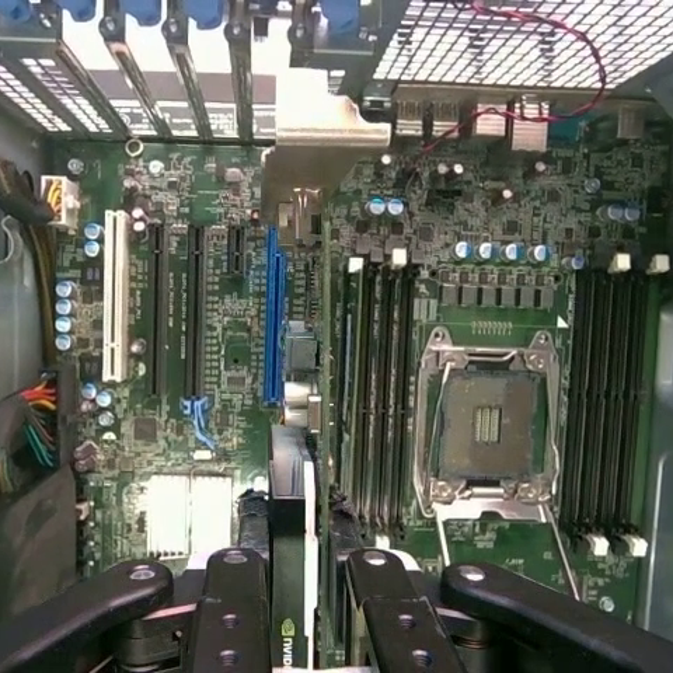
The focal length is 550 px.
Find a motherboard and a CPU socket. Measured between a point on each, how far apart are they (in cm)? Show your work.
Motherboard: pixel (196, 211), depth ≈ 28.7 cm
CPU socket: pixel (491, 421), depth ≈ 29.4 cm
Difference in the image plane ≈ 19.1 cm
Depth difference = 29.4 − 28.7 = 0.7 cm
Straight-line distance = √(difference in the image plane² + depth difference²) = √(19.1² + 0.7²) = 19.1 cm
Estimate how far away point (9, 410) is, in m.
0.235
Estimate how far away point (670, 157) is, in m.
0.286
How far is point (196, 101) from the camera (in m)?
0.229
